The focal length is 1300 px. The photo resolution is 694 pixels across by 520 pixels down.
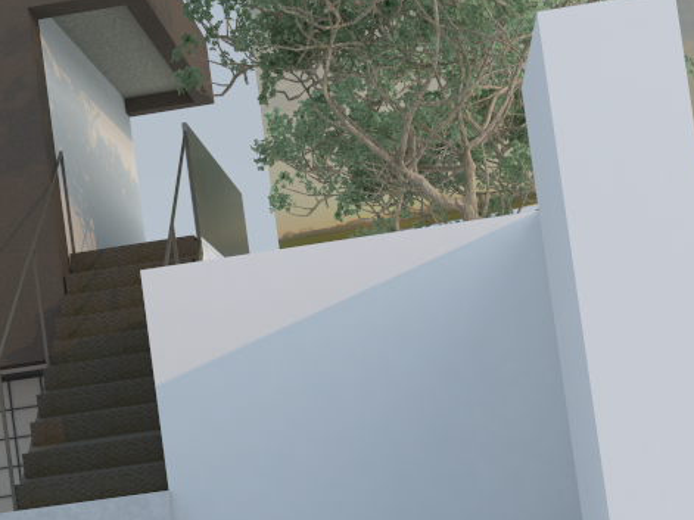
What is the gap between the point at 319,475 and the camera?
8.61 m

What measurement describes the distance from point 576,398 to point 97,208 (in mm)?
8512

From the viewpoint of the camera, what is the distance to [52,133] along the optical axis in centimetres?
1163

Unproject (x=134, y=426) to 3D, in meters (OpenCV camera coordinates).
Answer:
(-1.56, 1.22, 9.44)

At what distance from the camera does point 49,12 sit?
38.3 feet

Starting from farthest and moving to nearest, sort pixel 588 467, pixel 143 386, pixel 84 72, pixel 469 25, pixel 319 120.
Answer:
pixel 84 72
pixel 319 120
pixel 469 25
pixel 143 386
pixel 588 467

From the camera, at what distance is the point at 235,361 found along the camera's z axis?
876cm

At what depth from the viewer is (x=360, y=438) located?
862 cm

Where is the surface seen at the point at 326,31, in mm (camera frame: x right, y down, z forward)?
(-169, -1833, 10868)

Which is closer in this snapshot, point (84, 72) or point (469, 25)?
point (469, 25)

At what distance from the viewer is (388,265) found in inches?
346

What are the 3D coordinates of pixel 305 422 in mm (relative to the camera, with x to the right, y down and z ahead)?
(-276, 1084, 8662)

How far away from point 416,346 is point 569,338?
363cm

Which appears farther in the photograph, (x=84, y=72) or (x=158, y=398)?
(x=84, y=72)

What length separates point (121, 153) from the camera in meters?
14.4

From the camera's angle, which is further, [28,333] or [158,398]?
[28,333]

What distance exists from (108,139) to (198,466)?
235 inches

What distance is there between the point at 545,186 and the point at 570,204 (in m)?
0.57

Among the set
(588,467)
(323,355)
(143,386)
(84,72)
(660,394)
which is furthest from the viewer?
(84,72)

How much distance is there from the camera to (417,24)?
11476 mm

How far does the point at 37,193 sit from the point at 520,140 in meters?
7.77

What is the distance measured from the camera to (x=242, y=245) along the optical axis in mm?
14251

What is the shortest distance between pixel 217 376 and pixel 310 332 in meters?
0.70
